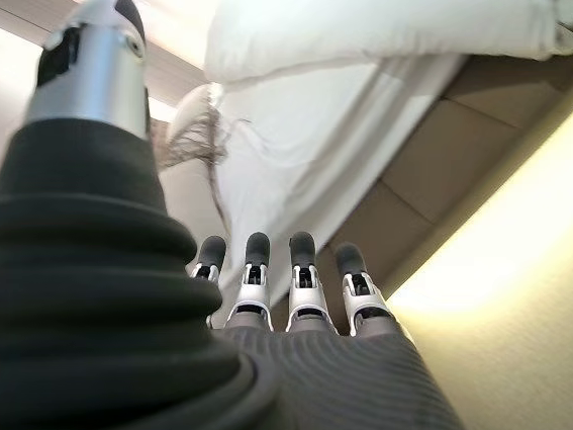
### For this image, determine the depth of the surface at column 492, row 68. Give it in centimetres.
57.3 cm

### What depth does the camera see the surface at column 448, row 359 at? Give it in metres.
0.679 m

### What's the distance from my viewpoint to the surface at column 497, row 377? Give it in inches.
24.2 in

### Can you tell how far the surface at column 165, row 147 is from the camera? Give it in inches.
52.2 in

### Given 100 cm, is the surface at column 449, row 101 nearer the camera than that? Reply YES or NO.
YES

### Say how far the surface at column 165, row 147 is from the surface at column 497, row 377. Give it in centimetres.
127.3 cm

